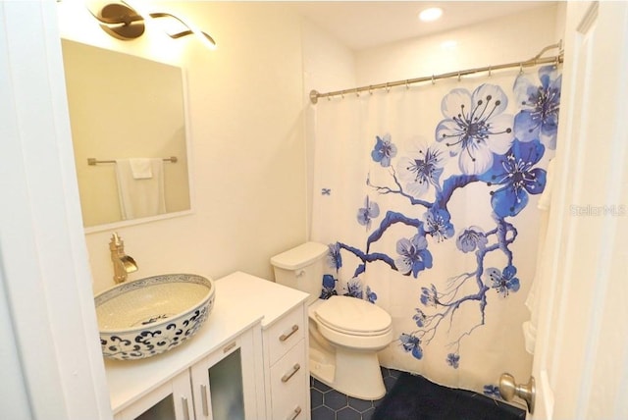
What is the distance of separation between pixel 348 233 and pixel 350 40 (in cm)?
159

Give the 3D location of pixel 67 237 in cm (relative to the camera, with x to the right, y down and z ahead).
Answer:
(-34, 4, 41)

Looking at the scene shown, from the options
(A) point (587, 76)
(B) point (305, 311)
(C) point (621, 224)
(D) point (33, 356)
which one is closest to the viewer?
(C) point (621, 224)

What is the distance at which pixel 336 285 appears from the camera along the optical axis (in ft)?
7.12

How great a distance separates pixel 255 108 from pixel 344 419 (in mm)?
1863

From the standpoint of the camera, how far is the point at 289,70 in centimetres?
196

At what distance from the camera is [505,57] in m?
2.08

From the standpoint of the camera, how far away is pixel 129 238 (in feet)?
3.98

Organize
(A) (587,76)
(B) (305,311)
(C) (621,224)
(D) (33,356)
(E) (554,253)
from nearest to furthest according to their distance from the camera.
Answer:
(C) (621,224), (D) (33,356), (A) (587,76), (E) (554,253), (B) (305,311)

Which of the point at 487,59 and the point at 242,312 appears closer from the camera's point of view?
the point at 242,312

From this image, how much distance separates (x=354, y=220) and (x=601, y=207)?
1682 mm

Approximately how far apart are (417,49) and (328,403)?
2.65 m

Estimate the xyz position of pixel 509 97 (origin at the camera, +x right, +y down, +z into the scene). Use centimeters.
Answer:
(99, -57, 147)

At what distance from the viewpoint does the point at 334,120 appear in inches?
80.2

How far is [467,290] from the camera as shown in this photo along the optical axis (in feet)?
5.67

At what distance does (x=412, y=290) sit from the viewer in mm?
1894

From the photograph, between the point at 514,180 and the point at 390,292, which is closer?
the point at 514,180

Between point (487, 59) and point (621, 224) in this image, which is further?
point (487, 59)

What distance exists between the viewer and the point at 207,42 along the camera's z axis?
1.30 metres

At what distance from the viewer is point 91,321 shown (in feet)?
1.48

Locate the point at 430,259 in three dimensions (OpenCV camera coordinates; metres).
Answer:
(0.72, 0.31, 1.80)

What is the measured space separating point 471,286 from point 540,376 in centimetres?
119

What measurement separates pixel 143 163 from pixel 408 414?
1903mm
